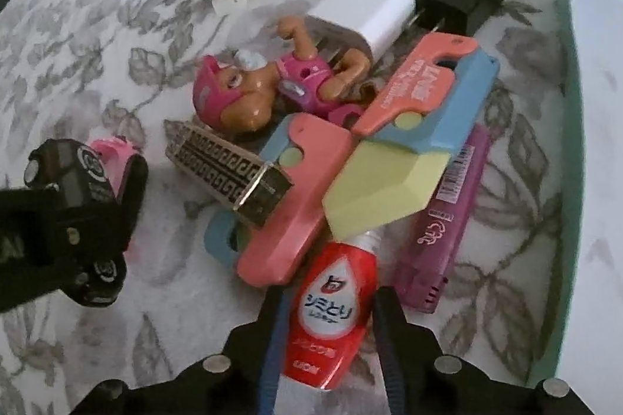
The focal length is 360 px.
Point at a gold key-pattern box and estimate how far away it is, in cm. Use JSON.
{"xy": [231, 177], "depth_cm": 12.1}
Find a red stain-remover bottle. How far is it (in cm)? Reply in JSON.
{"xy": [331, 315], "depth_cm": 11.5}
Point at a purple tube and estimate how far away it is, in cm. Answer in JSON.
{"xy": [444, 222], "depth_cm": 13.0}
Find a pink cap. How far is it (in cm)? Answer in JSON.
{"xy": [213, 97], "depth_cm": 14.6}
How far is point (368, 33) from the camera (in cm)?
15.3
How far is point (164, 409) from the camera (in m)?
0.07
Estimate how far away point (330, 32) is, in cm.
16.0
